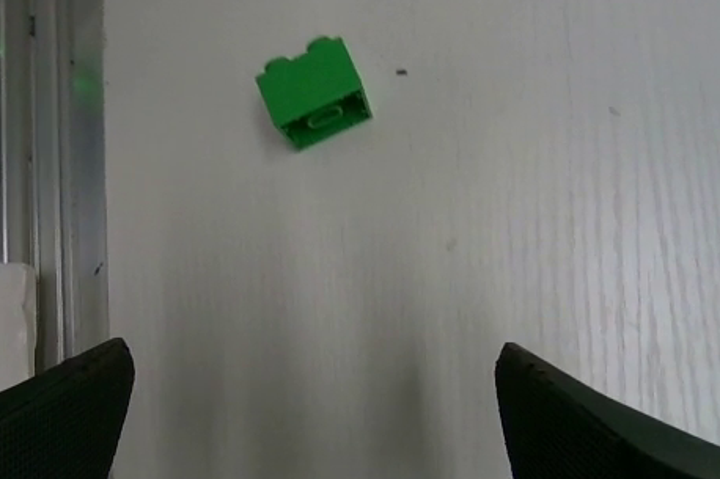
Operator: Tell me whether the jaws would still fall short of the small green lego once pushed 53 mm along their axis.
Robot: yes
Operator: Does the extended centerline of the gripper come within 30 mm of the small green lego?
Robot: yes
